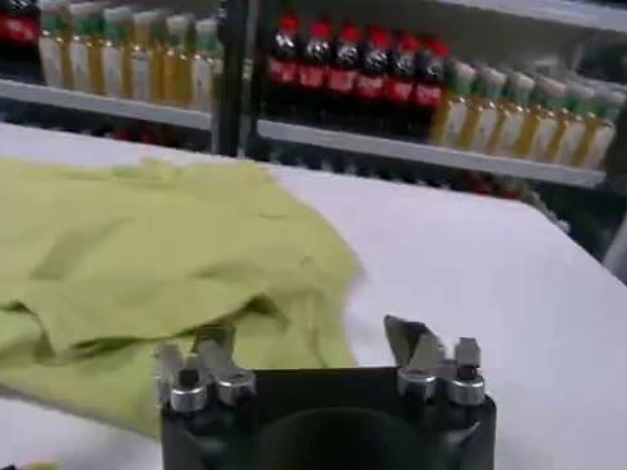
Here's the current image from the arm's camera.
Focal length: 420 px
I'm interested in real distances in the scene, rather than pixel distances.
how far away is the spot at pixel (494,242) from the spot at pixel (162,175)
Around 38.2 cm, point to point.
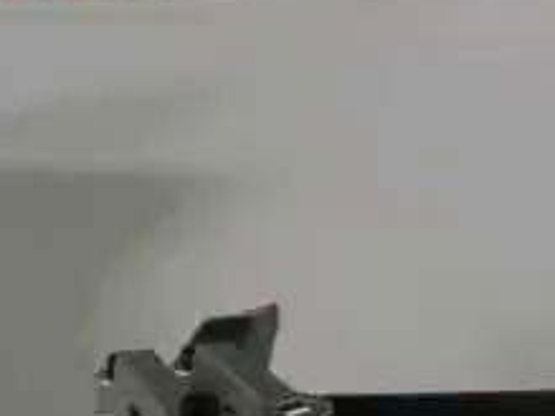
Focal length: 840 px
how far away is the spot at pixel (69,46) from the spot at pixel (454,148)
Around 28.4 cm, point to point.
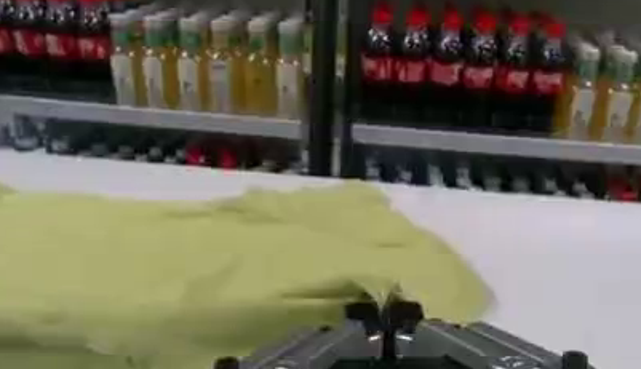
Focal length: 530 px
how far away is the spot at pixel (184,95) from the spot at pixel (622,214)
Around 92.4 cm, point to point.
